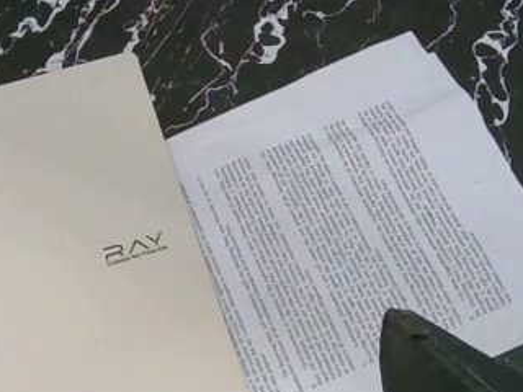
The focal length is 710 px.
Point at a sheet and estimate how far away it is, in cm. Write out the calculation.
Position in the image: (358, 201)
Edge pixels: (219, 295), (508, 169)
Apparent size = √((508 − 219)² + (295 − 169)²) = 315 px
Real size ≈ 21.1 cm
Depth = focal length × real size / apparent size = 710 × 21.1 / 315 = 47.6 cm
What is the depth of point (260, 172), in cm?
48.5
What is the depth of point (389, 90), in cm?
50.1
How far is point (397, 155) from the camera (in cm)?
48.2
